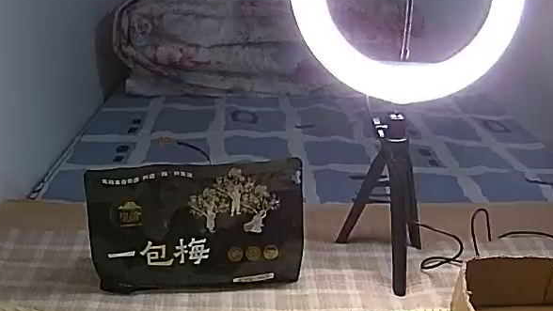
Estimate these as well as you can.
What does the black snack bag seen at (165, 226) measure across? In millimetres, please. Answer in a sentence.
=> Measured across, the black snack bag seen at (165, 226) comes to 139 millimetres.
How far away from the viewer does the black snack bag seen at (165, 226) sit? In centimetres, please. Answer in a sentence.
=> Measured from the camera, the black snack bag seen at (165, 226) is 62.7 centimetres away.
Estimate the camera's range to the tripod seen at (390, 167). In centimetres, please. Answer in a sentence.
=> Measured from the camera, the tripod seen at (390, 167) is 63.6 centimetres away.
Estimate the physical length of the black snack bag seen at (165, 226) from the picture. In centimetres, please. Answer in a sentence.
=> The span of the black snack bag seen at (165, 226) along its longest direction is 23.3 centimetres.
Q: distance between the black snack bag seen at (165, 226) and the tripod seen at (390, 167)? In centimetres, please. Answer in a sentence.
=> The black snack bag seen at (165, 226) and the tripod seen at (390, 167) sit about 26.0 centimetres from each other.
